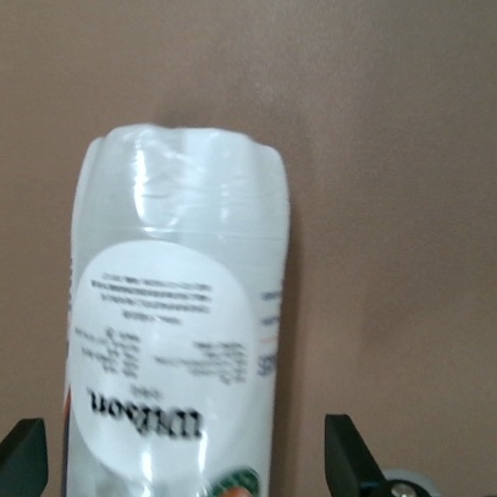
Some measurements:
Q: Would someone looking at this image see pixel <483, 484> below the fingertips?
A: yes
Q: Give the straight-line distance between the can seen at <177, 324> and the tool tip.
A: approximately 52 mm
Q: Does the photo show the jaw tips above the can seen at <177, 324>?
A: no
